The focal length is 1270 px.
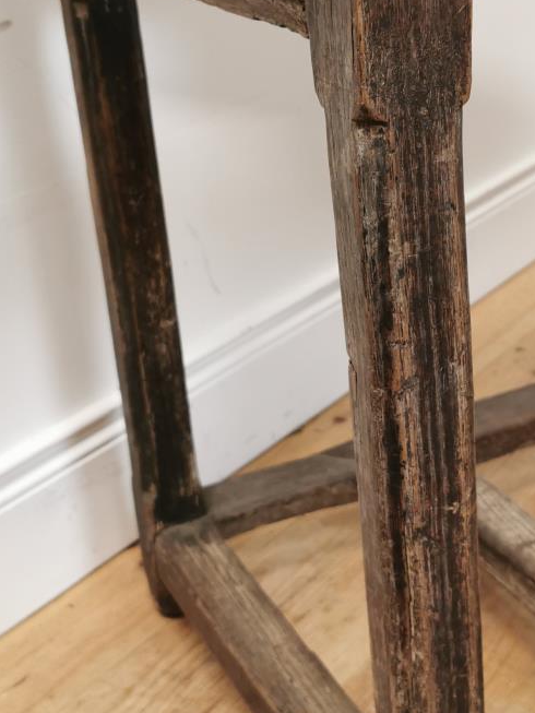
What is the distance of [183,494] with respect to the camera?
1.18 metres

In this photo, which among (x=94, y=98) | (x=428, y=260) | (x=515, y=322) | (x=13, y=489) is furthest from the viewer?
(x=515, y=322)

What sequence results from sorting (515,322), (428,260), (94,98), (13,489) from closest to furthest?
(428,260) < (94,98) < (13,489) < (515,322)

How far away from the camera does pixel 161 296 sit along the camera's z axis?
3.65ft

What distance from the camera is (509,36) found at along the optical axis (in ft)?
5.80

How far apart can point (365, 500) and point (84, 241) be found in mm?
639

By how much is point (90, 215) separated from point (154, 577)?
0.35 meters

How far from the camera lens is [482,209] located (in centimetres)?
177

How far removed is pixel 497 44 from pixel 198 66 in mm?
595

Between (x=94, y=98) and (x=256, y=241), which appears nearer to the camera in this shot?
(x=94, y=98)

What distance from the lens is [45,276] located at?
1224 mm

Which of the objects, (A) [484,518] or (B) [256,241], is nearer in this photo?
(A) [484,518]

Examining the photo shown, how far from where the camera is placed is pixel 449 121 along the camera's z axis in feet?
1.96

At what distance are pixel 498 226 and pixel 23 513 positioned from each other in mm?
880

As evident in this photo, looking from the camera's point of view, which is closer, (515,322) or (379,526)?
(379,526)

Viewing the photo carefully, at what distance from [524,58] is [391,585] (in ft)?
4.29

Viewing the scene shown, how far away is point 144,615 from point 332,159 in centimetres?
71

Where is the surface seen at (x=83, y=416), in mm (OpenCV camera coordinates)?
(-180, 58, 1278)

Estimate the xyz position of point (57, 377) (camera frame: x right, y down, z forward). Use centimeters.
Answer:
(-20, 2, 126)

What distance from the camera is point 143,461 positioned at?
3.81ft

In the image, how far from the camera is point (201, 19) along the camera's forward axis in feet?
4.33

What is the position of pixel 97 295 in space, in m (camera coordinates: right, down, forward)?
(-0.17, -0.06, 1.28)

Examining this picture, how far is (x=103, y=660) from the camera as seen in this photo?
1.18 meters
